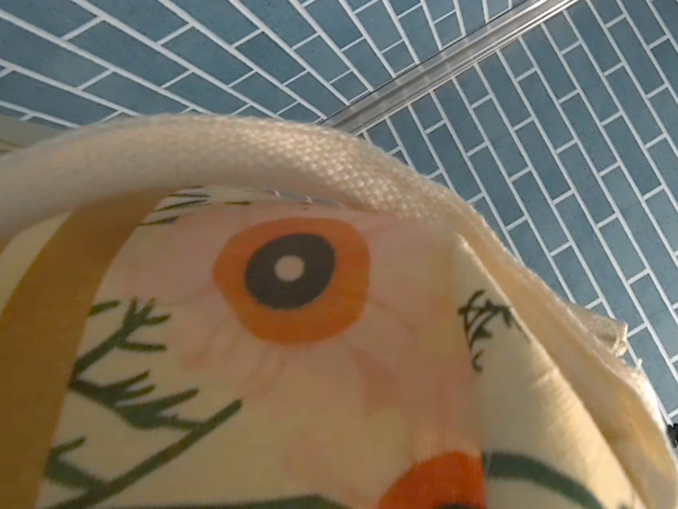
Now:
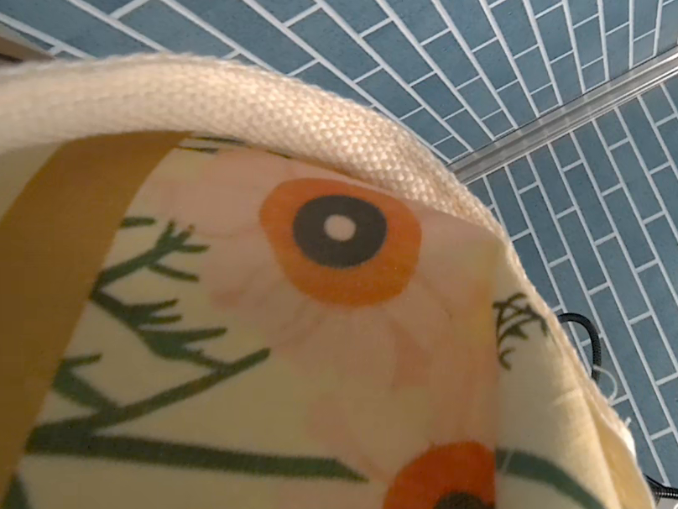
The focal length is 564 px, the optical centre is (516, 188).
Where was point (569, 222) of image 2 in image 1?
hidden
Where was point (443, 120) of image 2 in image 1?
[280, 86]
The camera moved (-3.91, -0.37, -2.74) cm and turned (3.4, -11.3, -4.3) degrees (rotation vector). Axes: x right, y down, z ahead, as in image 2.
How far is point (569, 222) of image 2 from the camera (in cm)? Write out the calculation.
In image 1: hidden, so can't triangulate
Estimated depth ≈ 86.5 cm
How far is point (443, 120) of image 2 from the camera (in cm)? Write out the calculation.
In image 1: (280, 86)
Lens distortion: small
Without the rotation = (280, 86) rotated by (-3.4, 11.3, 4.3) degrees = (410, 113)
Shift in x = 410 - 443 = -33 px
Pixels from centre = 410 - 516 = -106 px
Depth = (focal length × move right - pixels from centre × move ahead) / shift = (564 × (-3.91) - (-106) × (-2.74)) / (-33) = (-2205.24 - 290.44) / (-33) = -2495.68 / (-33) = 75.6 cm
